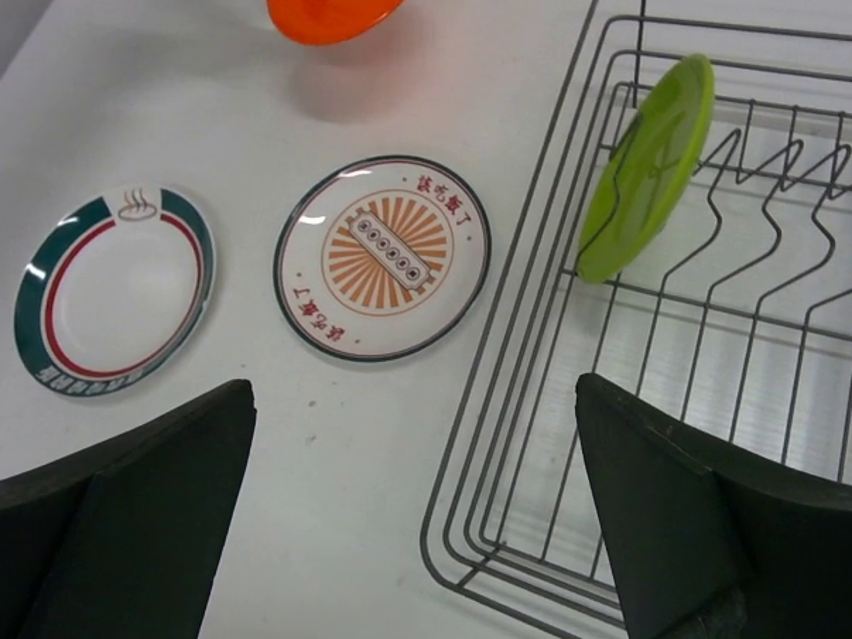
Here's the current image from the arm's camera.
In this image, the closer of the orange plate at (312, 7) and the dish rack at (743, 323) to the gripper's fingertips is the dish rack.
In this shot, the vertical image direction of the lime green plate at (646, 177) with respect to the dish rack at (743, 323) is up.
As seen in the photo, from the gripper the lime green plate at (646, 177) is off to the right.
